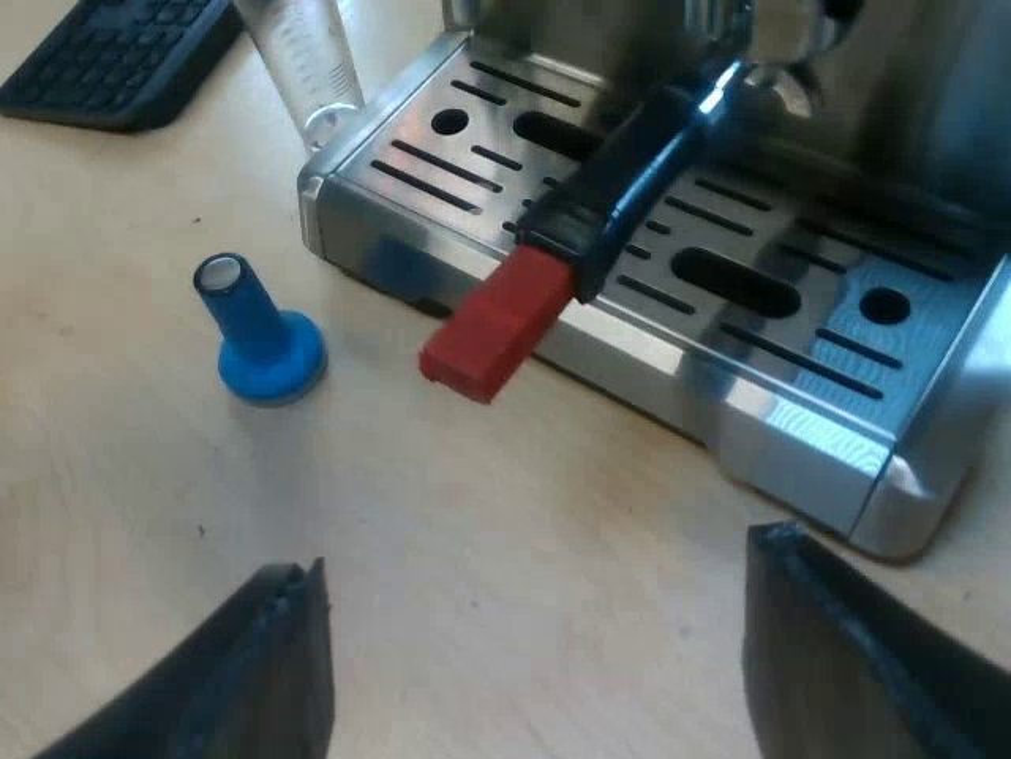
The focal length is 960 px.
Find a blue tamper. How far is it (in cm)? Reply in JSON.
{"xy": [261, 340], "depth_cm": 44.1}
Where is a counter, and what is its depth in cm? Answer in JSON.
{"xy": [474, 538], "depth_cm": 41.2}
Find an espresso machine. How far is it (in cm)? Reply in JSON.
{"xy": [759, 427], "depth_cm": 36.8}
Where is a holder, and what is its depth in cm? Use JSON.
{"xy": [608, 182], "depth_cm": 28.8}
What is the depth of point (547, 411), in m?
0.44
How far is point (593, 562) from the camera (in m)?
0.40
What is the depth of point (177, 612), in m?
0.41
